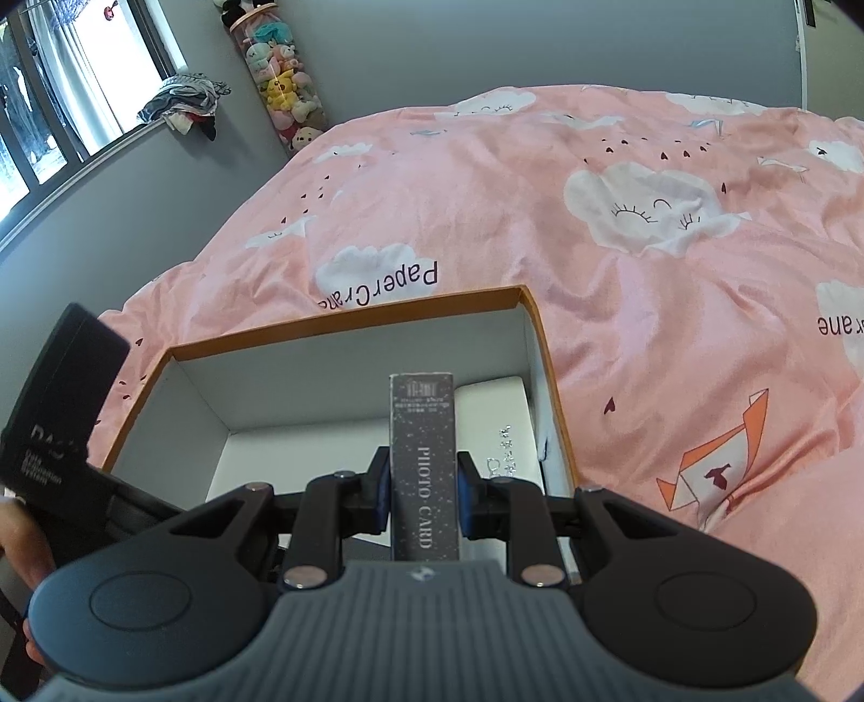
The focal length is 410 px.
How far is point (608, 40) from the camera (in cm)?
111.4
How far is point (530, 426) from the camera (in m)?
0.272
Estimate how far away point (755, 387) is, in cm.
21.4
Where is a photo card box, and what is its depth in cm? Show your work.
Position in the image: (424, 464)
Opposite edges: (390, 467), (456, 466)
Span in pixels = √((456 - 390)² + (467 - 466)²) = 66 px
Real span ≈ 2.1 cm
Depth = focal length × real span / span in pixels = 410 × 2.1 / 66 = 13.0 cm
